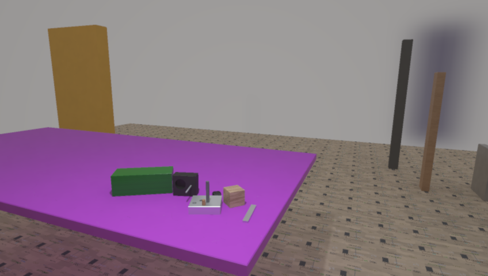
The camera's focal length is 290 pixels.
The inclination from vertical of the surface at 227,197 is 0 deg.
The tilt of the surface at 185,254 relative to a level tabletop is 90 deg.
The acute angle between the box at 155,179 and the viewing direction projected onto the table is 80 deg.
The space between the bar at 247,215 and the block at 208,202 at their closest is 6.6 centimeters.
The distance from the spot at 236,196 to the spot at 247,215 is 7.4 centimeters.
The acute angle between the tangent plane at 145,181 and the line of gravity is 0 deg.
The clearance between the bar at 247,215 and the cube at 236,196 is 1.9 centimeters.
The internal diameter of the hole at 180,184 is 3.2 centimeters.
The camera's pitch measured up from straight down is 79 deg.
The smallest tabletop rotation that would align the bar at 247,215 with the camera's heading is 14 deg.
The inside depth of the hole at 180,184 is 1.3 centimeters.
